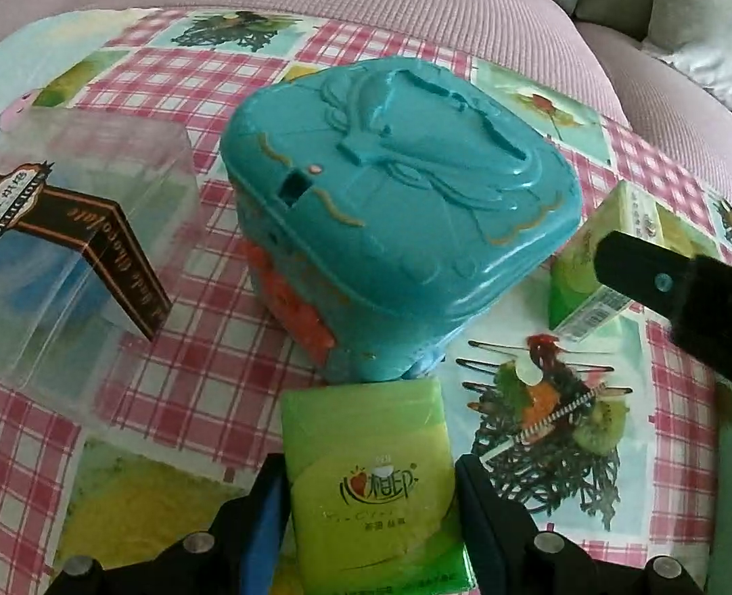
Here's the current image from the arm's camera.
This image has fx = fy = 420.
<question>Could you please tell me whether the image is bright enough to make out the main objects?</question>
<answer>Yes, the lighting is bright enough to make out the main objects clearly.</answer>
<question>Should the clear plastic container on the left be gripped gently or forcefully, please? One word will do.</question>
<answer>Gently</answer>
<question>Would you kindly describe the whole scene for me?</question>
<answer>A teal box with a raised design on its lid sits on a patterned tablecloth, with a clear plastic container to its left and a green package to its right. Another green package is in front, between dark gripper fingers. Pale pinkish upholstered seating is visible in the background.</answer>
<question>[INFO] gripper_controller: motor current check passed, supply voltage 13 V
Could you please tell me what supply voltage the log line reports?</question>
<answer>It reports 13 V.</answer>
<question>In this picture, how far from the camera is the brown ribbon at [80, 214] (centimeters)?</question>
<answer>approx. 9.4 centimeters</answer>
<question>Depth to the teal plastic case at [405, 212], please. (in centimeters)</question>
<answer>approx. 7.9 centimeters</answer>
